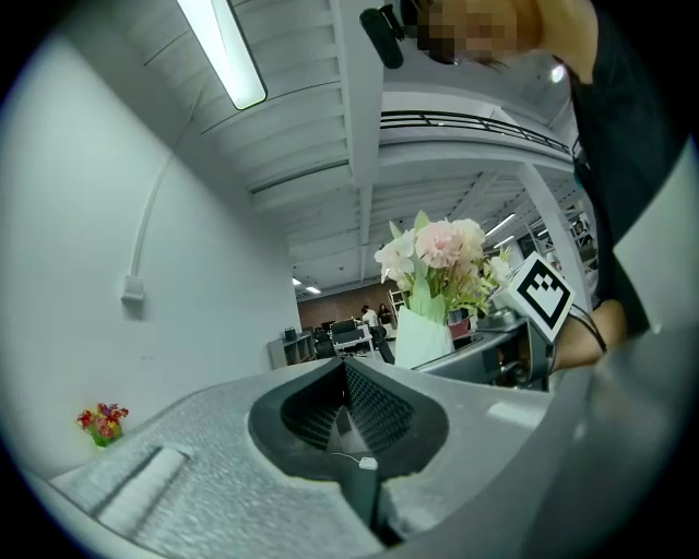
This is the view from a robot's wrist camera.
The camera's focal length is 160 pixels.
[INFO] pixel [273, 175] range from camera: 5 feet.
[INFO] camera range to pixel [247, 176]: 5 feet.
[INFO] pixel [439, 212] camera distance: 10 feet.
